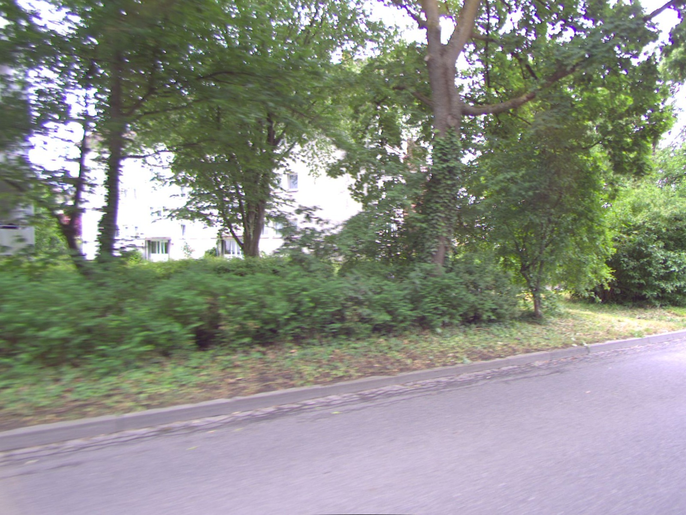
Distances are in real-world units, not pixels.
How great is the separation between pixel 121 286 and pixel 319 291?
2494 mm

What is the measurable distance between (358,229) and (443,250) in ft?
5.27

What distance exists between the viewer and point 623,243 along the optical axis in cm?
1182

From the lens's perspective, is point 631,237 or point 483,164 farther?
point 631,237

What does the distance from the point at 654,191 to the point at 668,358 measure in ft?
27.7

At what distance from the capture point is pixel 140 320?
487 centimetres

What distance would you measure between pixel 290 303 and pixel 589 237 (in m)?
7.19

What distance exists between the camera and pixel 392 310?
648cm

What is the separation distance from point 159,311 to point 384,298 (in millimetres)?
3121

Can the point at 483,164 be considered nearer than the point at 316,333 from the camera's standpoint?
No

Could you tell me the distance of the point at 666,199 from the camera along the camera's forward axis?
11552 mm

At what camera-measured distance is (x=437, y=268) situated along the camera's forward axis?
7.24 meters

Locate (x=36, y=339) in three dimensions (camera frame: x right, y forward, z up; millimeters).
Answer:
(-2985, 4299, -770)

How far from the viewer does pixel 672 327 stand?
28.8ft

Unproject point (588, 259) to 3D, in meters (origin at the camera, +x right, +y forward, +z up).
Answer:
(5.56, 9.28, -0.03)

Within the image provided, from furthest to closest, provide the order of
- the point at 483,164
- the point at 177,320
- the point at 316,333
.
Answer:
the point at 483,164 → the point at 316,333 → the point at 177,320

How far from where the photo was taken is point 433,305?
6854 millimetres

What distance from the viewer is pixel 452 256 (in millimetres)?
8726

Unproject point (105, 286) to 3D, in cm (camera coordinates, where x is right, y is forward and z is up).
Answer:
(-323, 596, -38)

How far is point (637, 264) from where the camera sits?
11.7 metres

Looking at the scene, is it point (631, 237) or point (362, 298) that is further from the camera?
point (631, 237)

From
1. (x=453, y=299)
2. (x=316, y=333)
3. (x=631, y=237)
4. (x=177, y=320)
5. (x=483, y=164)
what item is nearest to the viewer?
(x=177, y=320)

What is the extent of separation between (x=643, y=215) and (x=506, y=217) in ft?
19.1
